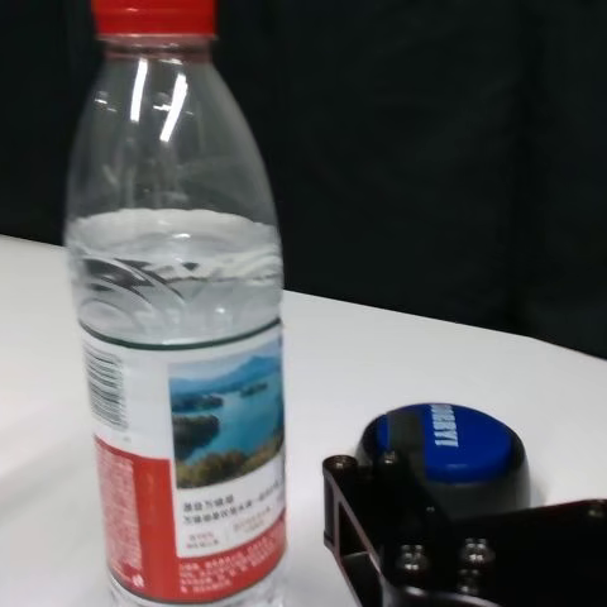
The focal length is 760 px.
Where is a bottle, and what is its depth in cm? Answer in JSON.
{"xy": [173, 247], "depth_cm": 20.8}
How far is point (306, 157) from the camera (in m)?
0.603
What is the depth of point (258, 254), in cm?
22.2
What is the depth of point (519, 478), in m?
0.349
